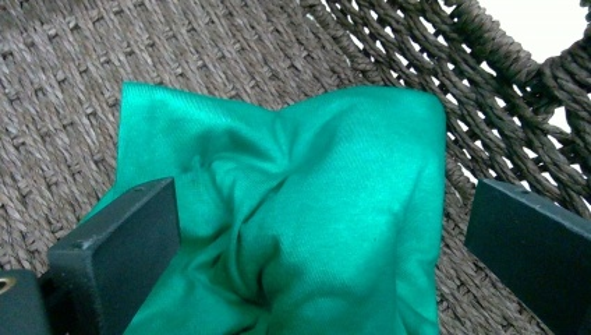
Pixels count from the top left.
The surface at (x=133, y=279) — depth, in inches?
approximately 2.7 in
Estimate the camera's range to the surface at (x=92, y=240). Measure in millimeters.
approximately 56 mm
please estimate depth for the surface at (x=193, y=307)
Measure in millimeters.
approximately 116 mm
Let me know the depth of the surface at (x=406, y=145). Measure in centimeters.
approximately 11.8 cm
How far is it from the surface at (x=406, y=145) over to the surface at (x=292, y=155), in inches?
approximately 1.8 in
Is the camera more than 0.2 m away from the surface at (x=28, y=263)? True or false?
false
